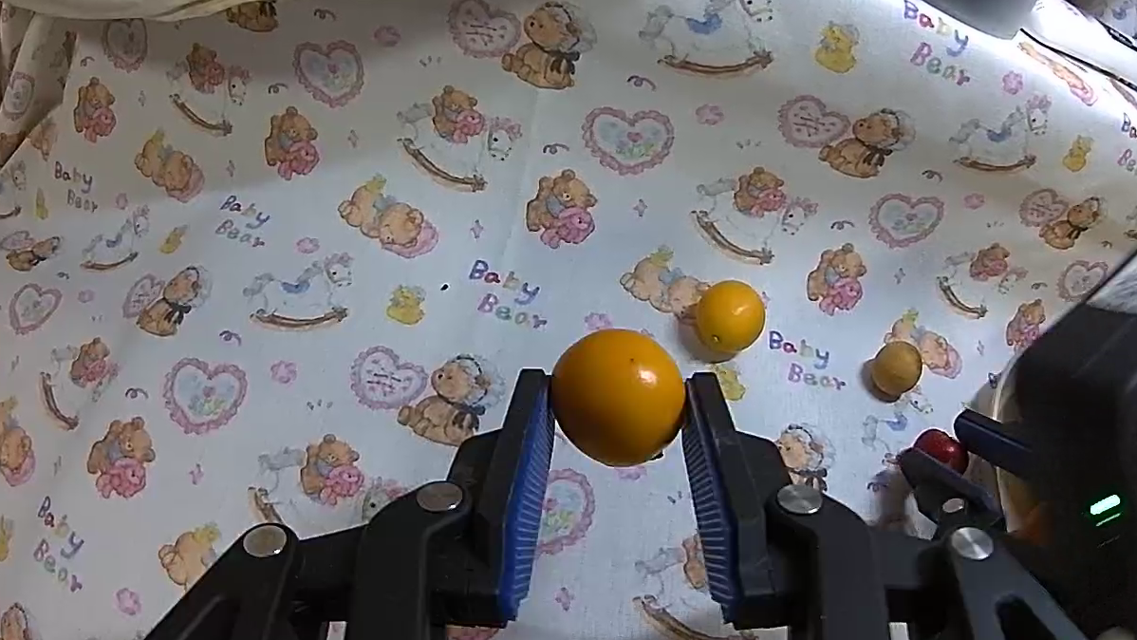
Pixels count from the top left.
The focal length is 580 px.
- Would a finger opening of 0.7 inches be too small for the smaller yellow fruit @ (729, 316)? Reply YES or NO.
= YES
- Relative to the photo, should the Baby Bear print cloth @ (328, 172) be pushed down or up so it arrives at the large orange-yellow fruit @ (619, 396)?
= down
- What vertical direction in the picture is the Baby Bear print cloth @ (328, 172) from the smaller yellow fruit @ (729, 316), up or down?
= up
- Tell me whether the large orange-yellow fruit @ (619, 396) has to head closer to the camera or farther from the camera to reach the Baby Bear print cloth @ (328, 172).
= farther
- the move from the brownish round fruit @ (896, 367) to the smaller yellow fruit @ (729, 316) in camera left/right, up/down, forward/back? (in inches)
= left by 3.0, up by 1.0 and back by 0.1
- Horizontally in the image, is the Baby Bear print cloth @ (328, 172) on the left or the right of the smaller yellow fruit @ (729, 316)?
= left
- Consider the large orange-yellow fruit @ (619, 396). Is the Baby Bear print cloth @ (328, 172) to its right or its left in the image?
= left
